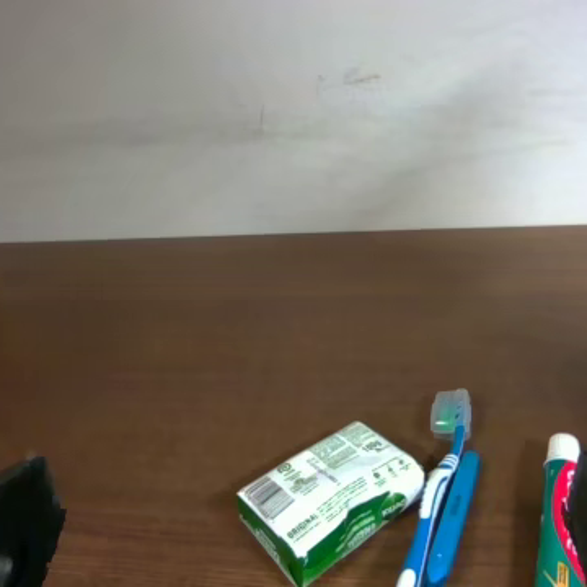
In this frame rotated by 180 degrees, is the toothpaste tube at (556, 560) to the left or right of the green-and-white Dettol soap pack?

left

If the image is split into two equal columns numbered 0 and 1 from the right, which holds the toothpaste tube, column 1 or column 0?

column 0

